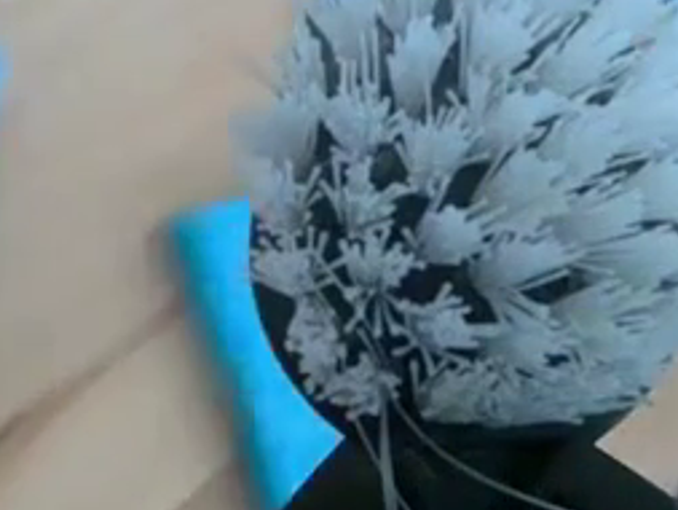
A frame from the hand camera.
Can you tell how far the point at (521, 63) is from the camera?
Approx. 7.3 centimetres
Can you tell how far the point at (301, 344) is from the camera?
Approx. 7.8 centimetres
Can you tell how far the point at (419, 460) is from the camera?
Approx. 7.6 centimetres
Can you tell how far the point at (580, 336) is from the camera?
Approx. 7.4 centimetres
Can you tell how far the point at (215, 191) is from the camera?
Approx. 24.9 centimetres
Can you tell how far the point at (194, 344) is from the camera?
Approx. 24.0 centimetres
